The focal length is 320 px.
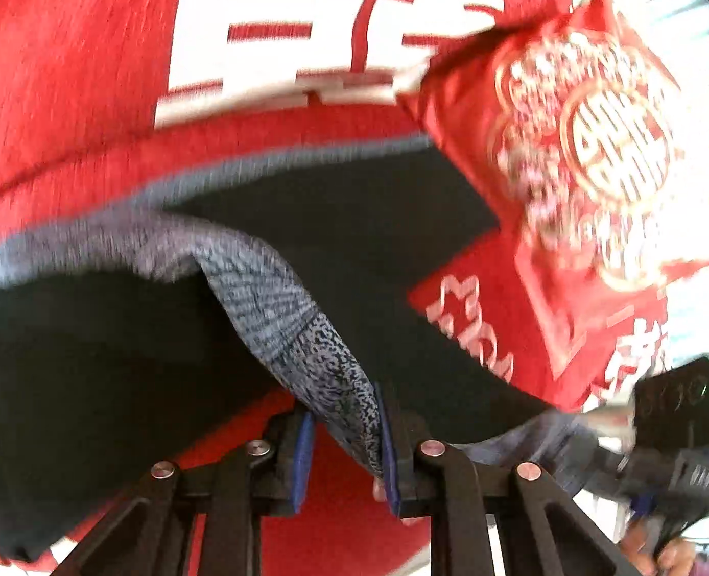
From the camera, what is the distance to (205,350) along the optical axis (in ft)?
0.603

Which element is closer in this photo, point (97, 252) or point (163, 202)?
point (97, 252)

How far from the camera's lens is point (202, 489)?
0.187 ft

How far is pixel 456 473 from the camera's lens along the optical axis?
0.200 feet

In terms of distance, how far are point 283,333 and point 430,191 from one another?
0.298 metres

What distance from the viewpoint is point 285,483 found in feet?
0.209

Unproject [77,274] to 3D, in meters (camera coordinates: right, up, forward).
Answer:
(-0.184, 0.012, 0.151)

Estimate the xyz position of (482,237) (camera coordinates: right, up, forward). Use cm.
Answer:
(15.4, 6.2, 35.9)

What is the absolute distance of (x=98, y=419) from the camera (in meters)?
0.131

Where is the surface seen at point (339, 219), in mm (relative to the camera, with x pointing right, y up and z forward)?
(-14, 64, 295)

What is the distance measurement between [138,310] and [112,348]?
31 mm

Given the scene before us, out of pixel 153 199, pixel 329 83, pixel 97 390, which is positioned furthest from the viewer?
pixel 329 83

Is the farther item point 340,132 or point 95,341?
point 340,132

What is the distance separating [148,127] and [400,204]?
28.1 centimetres

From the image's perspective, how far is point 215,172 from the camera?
0.260m

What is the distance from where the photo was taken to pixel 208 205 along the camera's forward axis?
0.799 feet

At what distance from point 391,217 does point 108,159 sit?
0.300 meters

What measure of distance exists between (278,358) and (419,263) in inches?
8.89

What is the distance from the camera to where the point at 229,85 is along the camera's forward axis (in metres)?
0.258

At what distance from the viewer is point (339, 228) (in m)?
0.292

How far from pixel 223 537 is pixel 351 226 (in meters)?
0.278

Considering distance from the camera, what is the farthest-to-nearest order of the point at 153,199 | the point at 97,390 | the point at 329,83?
the point at 329,83
the point at 153,199
the point at 97,390

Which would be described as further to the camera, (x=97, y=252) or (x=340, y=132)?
(x=340, y=132)
